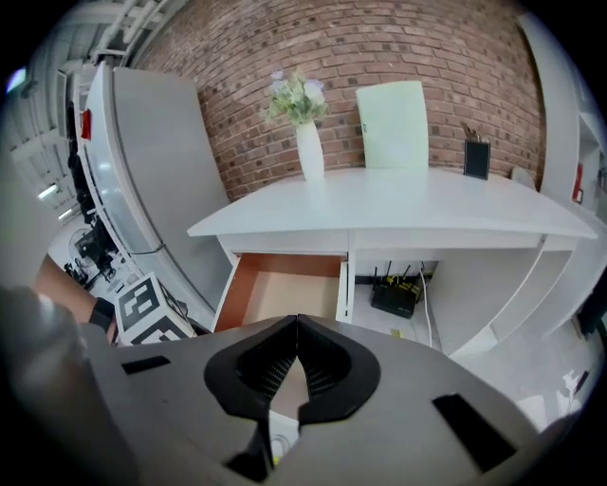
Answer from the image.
am i right that point (197,151) is further from camera than point (276,249) -> yes
Camera-to-point (281,158) range? -> 26.7 inches
Find a black router. Give the pixel, then the depth in inches. -> (394,300), 27.7 inches
